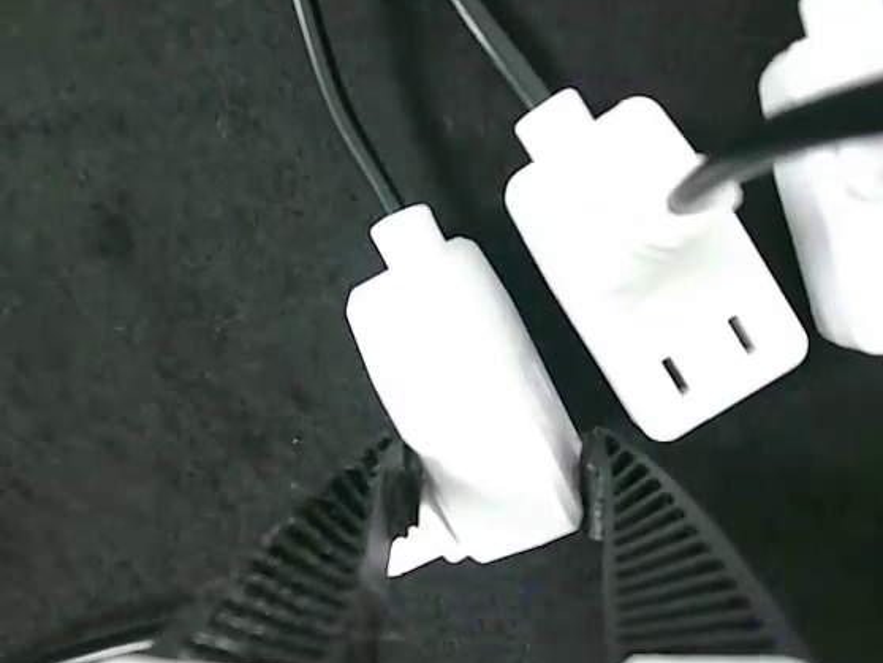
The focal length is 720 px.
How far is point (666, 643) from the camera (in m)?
0.083
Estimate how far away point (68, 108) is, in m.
0.125
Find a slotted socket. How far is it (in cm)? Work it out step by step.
Pixel: (651, 287)
Edges: (557, 94), (742, 400)
Size in the image = √((742 - 557)² + (400 - 94)²) = 358 px
Actual size ≈ 5.5 cm
Depth = focal length × actual size / size in the image = 720 × 5.5 / 358 = 11.1 cm
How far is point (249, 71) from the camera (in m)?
0.122
